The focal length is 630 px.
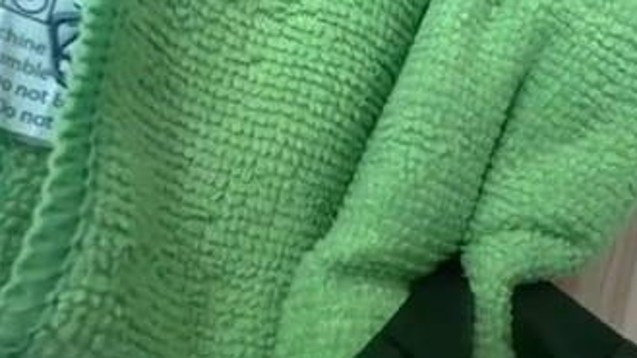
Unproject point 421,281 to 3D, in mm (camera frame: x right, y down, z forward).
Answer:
(15, 15, 92)

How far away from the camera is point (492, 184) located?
95 millimetres

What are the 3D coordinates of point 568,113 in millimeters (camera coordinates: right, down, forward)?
(40, -11, 95)

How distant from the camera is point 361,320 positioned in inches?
3.52

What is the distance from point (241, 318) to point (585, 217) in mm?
54

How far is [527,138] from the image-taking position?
96 millimetres

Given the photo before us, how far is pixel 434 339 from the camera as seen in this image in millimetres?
73

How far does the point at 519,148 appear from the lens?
96mm

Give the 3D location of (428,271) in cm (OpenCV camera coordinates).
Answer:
(1.7, 1.4, 9.3)

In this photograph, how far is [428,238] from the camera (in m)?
0.091

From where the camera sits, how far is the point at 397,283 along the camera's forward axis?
0.092 meters

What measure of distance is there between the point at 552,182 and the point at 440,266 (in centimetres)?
2.2

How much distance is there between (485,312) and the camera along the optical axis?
3.45 inches

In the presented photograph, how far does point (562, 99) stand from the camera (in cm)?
9.5
